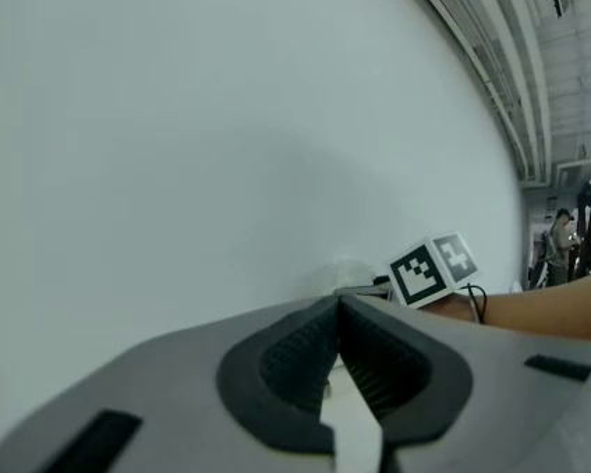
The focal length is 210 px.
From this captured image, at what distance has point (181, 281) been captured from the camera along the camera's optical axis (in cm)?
26.6

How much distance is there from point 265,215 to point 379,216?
251 mm

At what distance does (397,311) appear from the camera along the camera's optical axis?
0.09 metres

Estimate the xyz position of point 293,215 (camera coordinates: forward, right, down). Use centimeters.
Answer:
(33.0, -0.4, -3.2)

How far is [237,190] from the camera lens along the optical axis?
0.945ft

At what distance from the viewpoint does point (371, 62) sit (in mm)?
390

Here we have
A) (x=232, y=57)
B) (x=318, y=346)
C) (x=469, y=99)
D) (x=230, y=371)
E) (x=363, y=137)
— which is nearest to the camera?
(x=230, y=371)

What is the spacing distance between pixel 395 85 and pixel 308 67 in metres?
0.29

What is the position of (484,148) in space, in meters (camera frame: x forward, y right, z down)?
(0.865, 1.114, -0.486)

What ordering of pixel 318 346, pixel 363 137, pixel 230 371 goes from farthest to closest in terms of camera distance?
1. pixel 363 137
2. pixel 318 346
3. pixel 230 371

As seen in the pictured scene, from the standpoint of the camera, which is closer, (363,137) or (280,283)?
(280,283)

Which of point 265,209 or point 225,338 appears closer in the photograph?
point 225,338

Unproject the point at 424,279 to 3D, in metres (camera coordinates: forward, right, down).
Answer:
(0.196, 0.132, 0.050)

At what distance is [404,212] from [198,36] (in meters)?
0.55

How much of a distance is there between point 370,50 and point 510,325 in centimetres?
63.1

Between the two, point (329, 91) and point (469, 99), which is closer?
point (329, 91)

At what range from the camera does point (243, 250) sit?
0.30 meters

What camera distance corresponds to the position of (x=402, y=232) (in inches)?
18.36

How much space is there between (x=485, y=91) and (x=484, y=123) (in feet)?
1.61

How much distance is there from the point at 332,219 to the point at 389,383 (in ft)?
1.00

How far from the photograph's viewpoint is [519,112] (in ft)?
3.13

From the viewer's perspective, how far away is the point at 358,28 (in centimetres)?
36.4

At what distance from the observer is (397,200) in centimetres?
45.2
